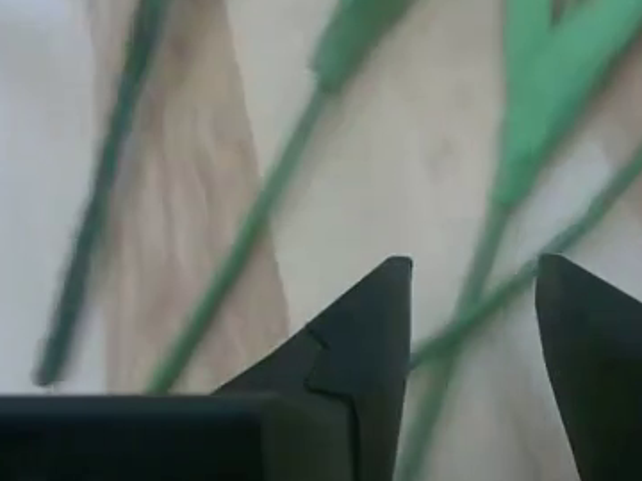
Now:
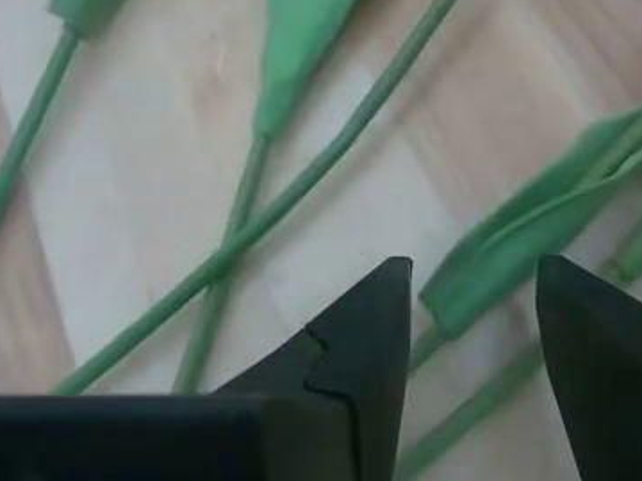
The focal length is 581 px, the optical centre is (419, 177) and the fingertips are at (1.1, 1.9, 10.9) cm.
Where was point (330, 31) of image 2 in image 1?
[573, 108]
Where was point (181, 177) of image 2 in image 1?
[414, 237]
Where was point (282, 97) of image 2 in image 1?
[525, 169]
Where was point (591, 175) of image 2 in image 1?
out of view
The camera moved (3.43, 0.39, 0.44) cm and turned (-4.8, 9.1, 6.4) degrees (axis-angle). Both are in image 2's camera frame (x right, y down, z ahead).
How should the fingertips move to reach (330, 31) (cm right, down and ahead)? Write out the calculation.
In image 1: (573, 108)
Lens distortion: small
Corrected for the turn = (573, 108) rotated by (4.8, -9.1, -6.4) degrees = (468, 49)
Disparity in x = 468 − 330 = 138 px
Pixels from centre = 468 − 419 = 49 px
Depth = (focal length × move right − pixels from centre × move ahead) / disparity = (581 × 3.43 − 49 × 0.44) / 138 = (1992.83 − 21.56) / 138 = 1971.27 / 138 = 14.3 cm
Right of the camera = (x − centre x) × depth / focal length = (330 − 419) × 14.3 / 581 = -2.2 cm
Down from the camera = (y − centre y) × depth / focal length = (31 − 177) × 14.3 / 581 = -3.6 cm
Offset = (right, down, depth) − fingertips = (-2.2, -3.6, 14.3) − (1.1, 1.9, 10.9) = (-3.3, -5.5, 3.4) cm
Between the fingers? no
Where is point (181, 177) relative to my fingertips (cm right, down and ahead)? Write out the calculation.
In image 1: (414, 237)
Lens distortion: small
Corrected for the turn = (414, 237) rotated by (4.8, -9.1, -6.4) degrees = (325, 194)
Disparity in x = 325 − 181 = 144 px
Pixels from centre = 325 − 419 = -94 px
Depth = (focal length × move right − pixels from centre × move ahead) / disparity = (581 × 3.43 − (-94) × 0.44) / 144 = (1992.83 − (-41.36)) / 144 = 2034.19 / 144 = 14.1 cm
Right of the camera = (x − centre x) × depth / focal length = (181 − 419) × 14.1 / 581 = -5.8 cm
Down from the camera = (y − centre y) × depth / focal length = (177 − 177) × 14.1 / 581 = 0.0 cm
Offset = (right, down, depth) − fingertips = (-5.8, 0.0, 14.1) − (1.1, 1.9, 10.9) = (-6.9, -1.9, 3.2) cm
Between the fingers? no
